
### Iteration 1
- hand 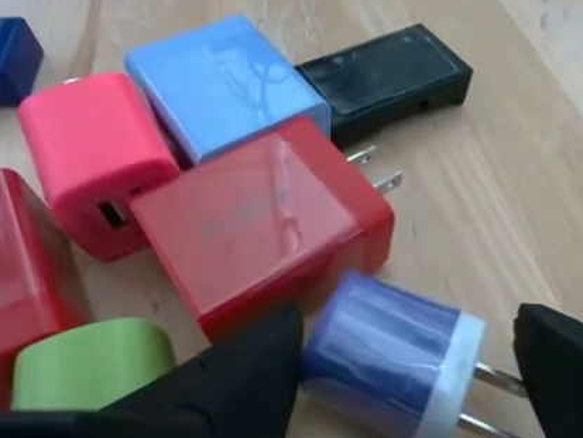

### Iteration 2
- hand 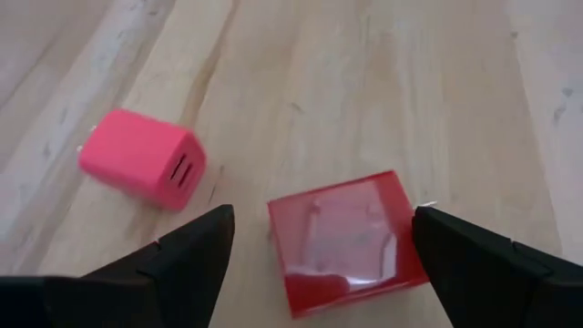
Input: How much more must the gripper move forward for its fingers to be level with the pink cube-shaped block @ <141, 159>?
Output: 1.4 cm
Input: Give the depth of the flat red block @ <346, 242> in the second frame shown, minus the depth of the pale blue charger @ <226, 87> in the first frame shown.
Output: -3.3 cm
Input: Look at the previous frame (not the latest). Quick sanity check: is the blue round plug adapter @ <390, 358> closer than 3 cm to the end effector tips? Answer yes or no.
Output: yes
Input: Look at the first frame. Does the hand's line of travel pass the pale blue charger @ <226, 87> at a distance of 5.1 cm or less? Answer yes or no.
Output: no
